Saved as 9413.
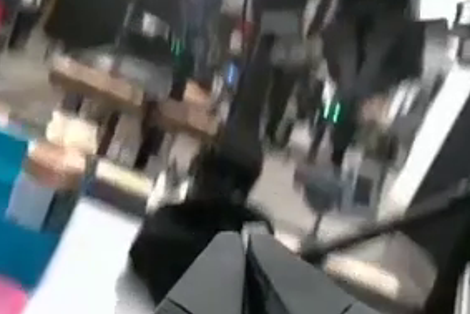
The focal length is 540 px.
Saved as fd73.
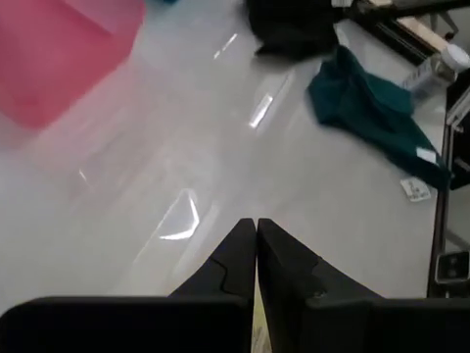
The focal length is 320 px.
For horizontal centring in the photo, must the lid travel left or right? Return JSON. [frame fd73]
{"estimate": "left"}

